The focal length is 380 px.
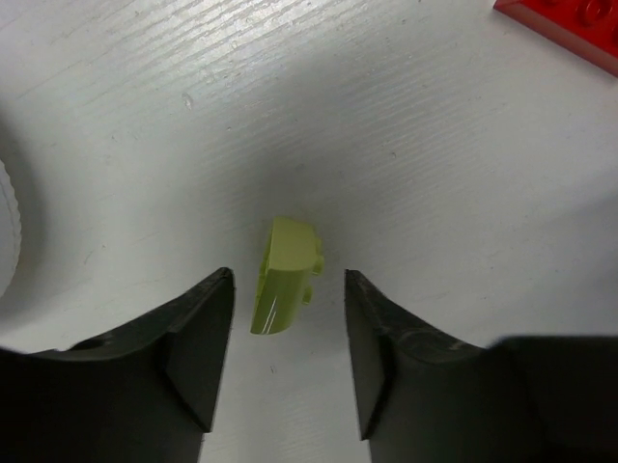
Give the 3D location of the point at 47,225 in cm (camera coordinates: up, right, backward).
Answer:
(0.5, -12.1, -17.9)

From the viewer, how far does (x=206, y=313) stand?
108 mm

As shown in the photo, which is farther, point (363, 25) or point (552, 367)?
point (363, 25)

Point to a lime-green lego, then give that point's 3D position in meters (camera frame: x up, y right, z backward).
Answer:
(285,262), at (-0.010, -0.006, -0.141)

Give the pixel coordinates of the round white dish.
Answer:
(8, 222)

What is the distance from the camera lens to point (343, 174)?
0.559 ft

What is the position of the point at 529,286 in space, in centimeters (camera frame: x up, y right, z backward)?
(-2.7, 12.1, -19.9)

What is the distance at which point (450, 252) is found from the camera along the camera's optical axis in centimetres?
18.9

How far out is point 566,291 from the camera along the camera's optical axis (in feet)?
0.658

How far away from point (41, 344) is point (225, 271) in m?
0.146

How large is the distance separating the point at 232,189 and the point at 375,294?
0.296 feet

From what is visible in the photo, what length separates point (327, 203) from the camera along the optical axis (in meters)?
0.176

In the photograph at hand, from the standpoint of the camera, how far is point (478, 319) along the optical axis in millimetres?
208

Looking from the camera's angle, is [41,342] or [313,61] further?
[41,342]

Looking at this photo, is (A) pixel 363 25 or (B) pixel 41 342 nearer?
(A) pixel 363 25

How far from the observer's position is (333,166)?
16.9 cm

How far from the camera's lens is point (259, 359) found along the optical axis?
0.717 ft

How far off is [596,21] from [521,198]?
0.074 metres

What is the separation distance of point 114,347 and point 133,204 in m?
0.117
